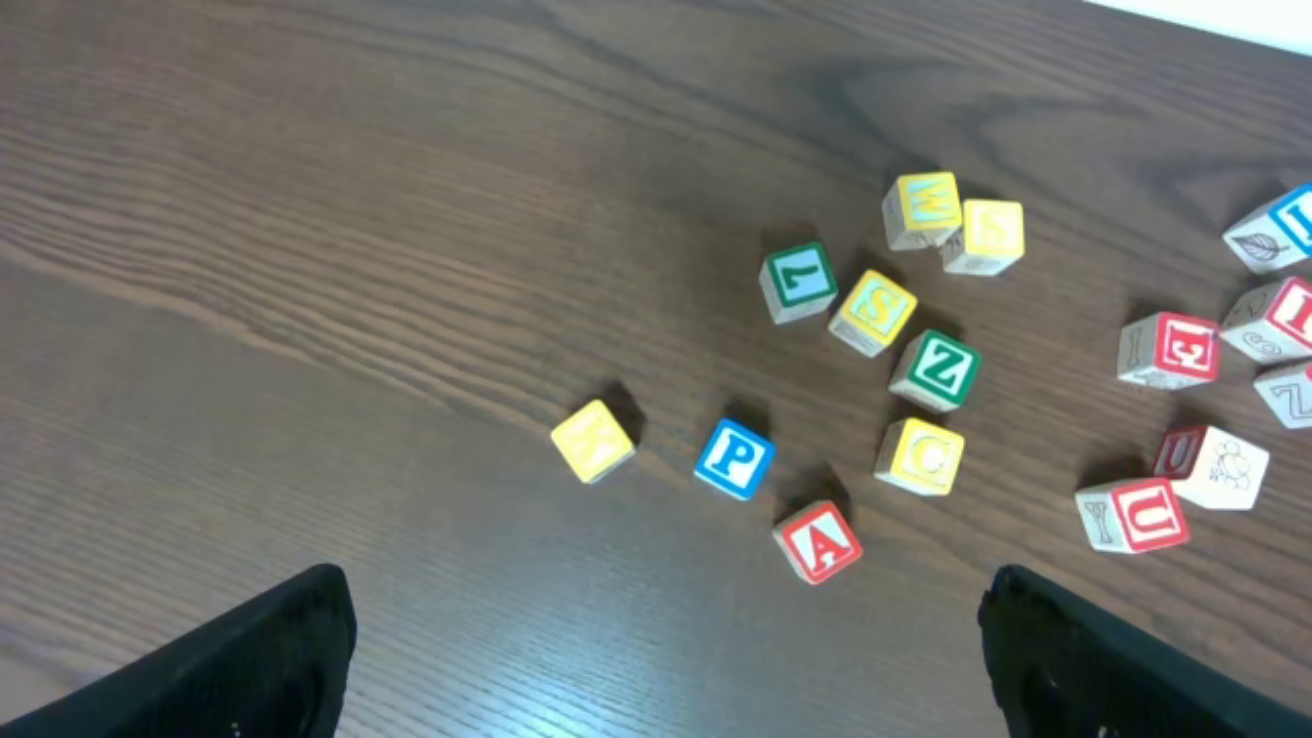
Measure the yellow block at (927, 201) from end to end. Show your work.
Physical size ≈ 2.9 cm
Endpoints: (903, 201), (958, 201)
Size in the image = 958 − 903 = 55 px
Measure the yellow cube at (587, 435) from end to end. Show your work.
Physical size ≈ 3.1 cm
Endpoints: (573, 416), (611, 467)
Size in the image = √((611 − 573)² + (467 − 416)²) = 64 px
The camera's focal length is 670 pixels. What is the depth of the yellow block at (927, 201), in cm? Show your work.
Depth = focal length × physical size ÷ size in the image = 670 × 2.9 ÷ 55 = 35.3 cm
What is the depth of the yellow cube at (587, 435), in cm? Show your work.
Depth = focal length × physical size ÷ size in the image = 670 × 3.1 ÷ 64 = 32.5 cm
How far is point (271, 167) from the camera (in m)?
0.396
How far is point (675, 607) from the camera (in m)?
0.339
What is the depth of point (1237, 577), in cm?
33.4
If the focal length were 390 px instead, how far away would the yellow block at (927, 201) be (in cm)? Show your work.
Depth = focal length × physical size ÷ size in the image = 390 × 2.9 ÷ 55 = 20.6 cm
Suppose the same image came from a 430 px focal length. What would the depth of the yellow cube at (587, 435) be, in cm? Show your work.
Depth = focal length × physical size ÷ size in the image = 430 × 3.1 ÷ 64 = 20.8 cm
